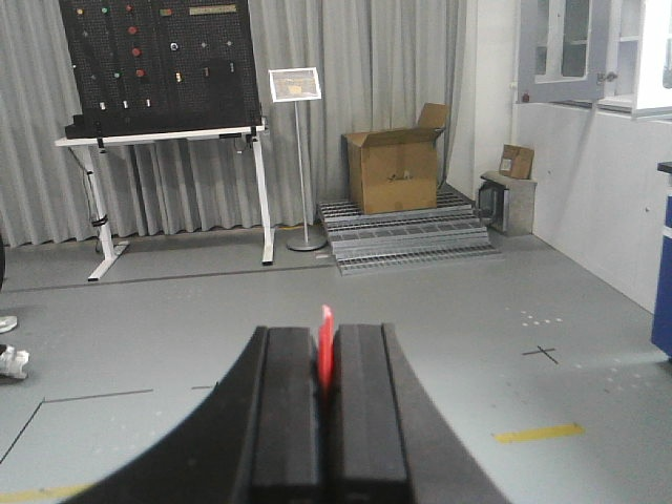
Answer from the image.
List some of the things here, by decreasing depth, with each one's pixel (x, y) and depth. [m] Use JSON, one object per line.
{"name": "gray curtain", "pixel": [378, 62], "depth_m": 3.543}
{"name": "gray metal box", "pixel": [511, 203], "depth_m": 3.236}
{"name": "brown cardboard box", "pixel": [516, 161], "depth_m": 3.225}
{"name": "brown cardboard box", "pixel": [394, 170], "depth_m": 3.163}
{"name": "metal sign stand", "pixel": [295, 85], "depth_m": 3.037}
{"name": "metal grating", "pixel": [359, 243], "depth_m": 3.028}
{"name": "white table", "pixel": [81, 147], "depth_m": 3.026}
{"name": "black pegboard", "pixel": [141, 66], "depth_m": 2.759}
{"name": "blue cabinet", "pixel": [662, 332], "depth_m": 1.836}

